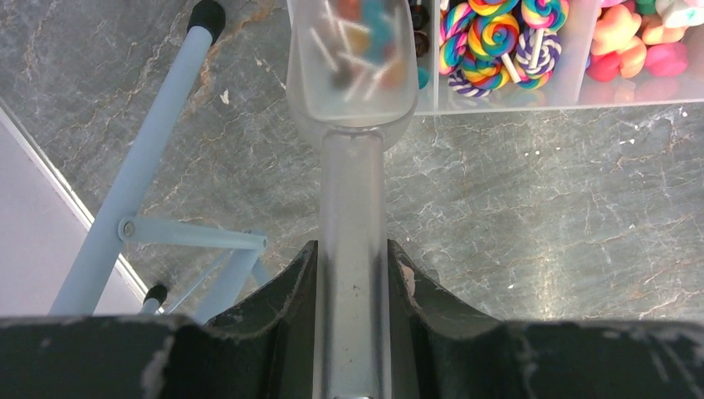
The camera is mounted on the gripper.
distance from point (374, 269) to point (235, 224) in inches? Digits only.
9.2

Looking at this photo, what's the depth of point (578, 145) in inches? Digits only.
9.8

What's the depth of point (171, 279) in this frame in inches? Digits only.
14.8

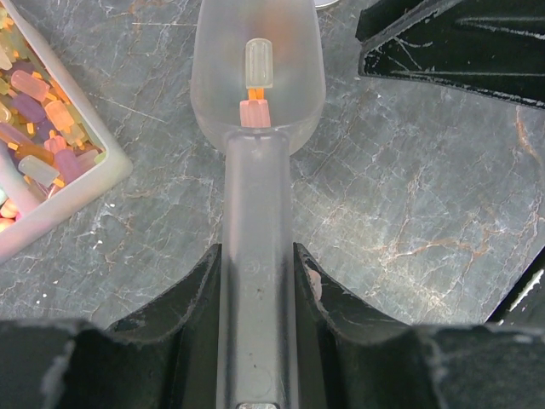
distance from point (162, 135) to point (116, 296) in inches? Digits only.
5.4

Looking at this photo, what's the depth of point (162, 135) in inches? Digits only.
12.0

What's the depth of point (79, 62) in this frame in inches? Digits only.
12.1

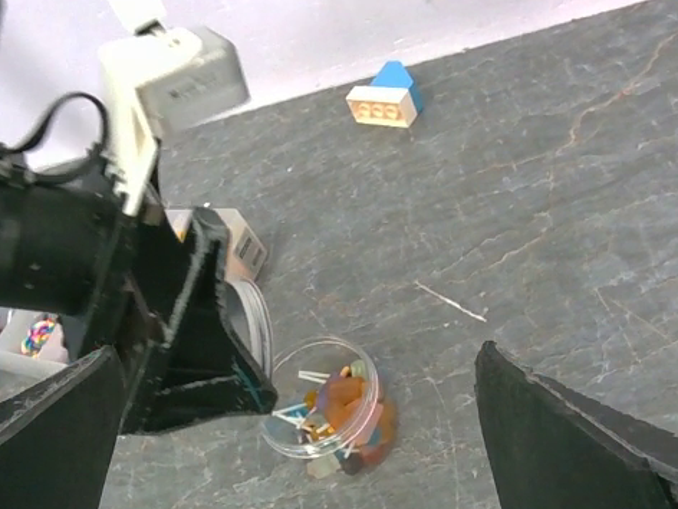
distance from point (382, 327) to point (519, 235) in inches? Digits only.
4.9

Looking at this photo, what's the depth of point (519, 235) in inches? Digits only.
18.8

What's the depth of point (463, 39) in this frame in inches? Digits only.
26.1

